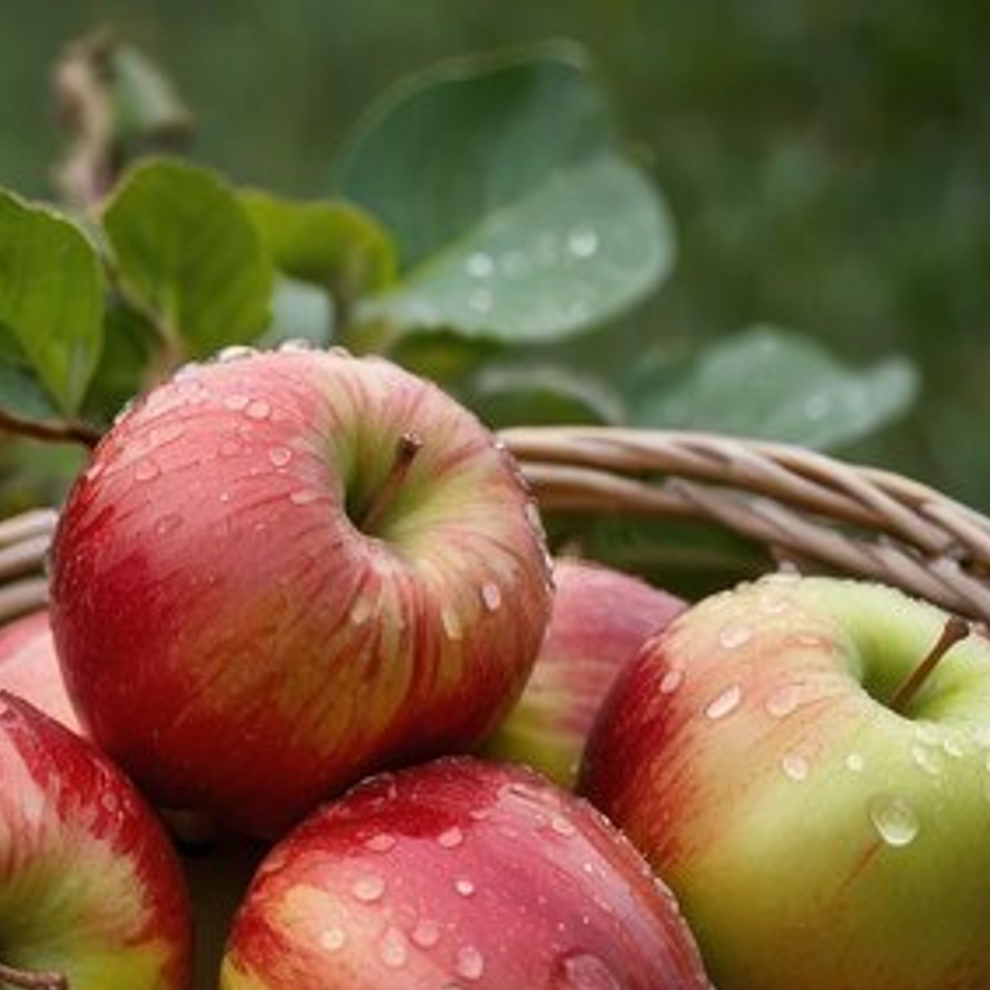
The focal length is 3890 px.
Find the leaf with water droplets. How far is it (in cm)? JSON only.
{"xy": [774, 390], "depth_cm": 79.3}
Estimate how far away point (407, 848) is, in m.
0.565
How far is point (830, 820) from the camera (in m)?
0.570
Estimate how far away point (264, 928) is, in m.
0.568
